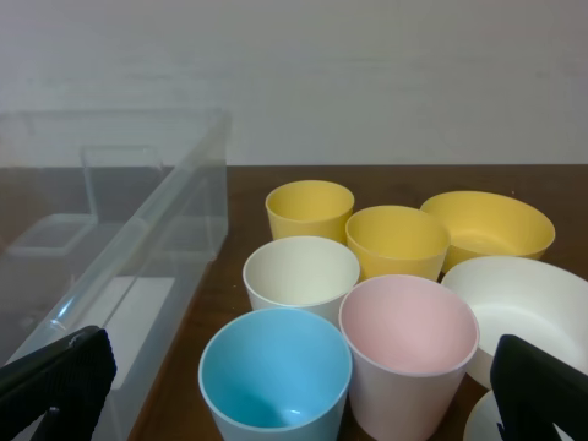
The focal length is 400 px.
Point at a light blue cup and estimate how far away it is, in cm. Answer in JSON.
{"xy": [277, 355], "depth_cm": 24.4}
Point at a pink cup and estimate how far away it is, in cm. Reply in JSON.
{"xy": [410, 331], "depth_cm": 26.1}
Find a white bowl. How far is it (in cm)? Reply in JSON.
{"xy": [533, 301], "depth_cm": 32.2}
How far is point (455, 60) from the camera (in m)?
0.531
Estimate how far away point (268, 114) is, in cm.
58.7
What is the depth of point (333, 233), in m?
0.320
